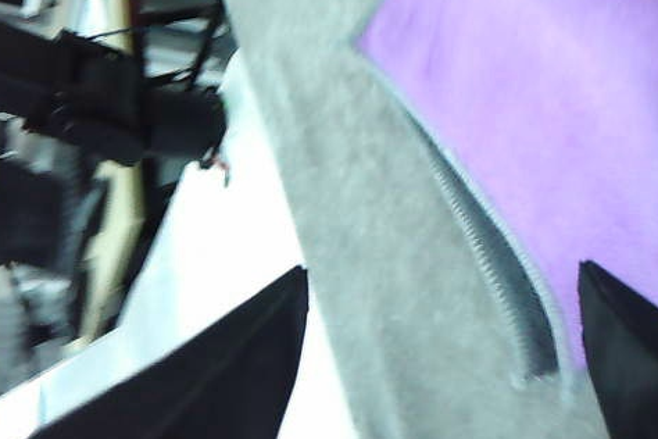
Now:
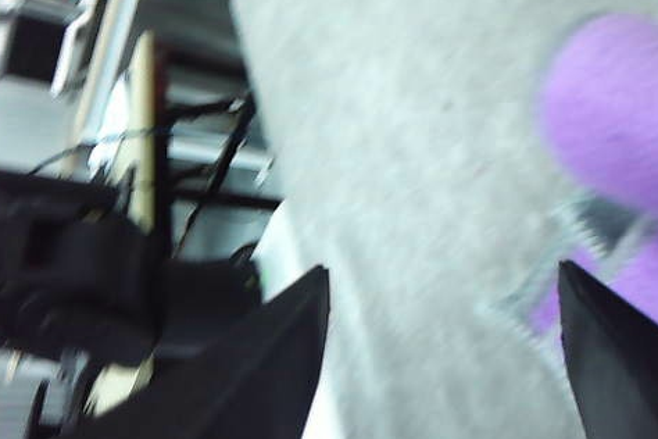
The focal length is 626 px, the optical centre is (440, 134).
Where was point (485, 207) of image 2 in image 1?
[355, 2]
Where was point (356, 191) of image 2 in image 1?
[285, 18]
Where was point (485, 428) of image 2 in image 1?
[352, 126]
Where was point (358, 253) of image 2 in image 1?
[287, 59]
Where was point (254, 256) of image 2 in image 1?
[219, 91]
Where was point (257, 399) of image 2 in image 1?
on the gripper
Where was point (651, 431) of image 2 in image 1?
on the gripper
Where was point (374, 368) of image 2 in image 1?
[296, 125]
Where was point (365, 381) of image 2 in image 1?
[291, 135]
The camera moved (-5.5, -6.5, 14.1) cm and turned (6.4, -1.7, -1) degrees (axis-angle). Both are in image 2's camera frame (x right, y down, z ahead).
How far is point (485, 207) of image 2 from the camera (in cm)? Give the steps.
In image 1: (355, 2)
Lens distortion: small
Corrected for the turn = (355, 2) rotated by (-6.4, 1.7, 1) degrees = (377, 73)
Shift in y = 73 - 207 = -134 px
Pixels from centre = 73 - 134 = -61 px
Depth = (focal length × move down - pixels from centre × move ahead) / shift = (626 × (-6.5) - (-61) × 14.1) / (-134) = (-4069 - (-860.1)) / (-134) = -3208.9 / (-134) = 23.9 cm
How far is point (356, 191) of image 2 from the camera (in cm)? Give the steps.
In image 1: (285, 18)
Lens distortion: small
Corrected for the turn = (285, 18) rotated by (-6.4, 1.7, 1) degrees = (308, 87)
Shift in y = 87 - 191 = -104 px
Pixels from centre = 87 - 134 = -47 px
Depth = (focal length × move down - pixels from centre × move ahead) / shift = (626 × (-6.5) - (-47) × 14.1) / (-104) = (-4069 - (-662.7)) / (-104) = -3406.3 / (-104) = 32.8 cm
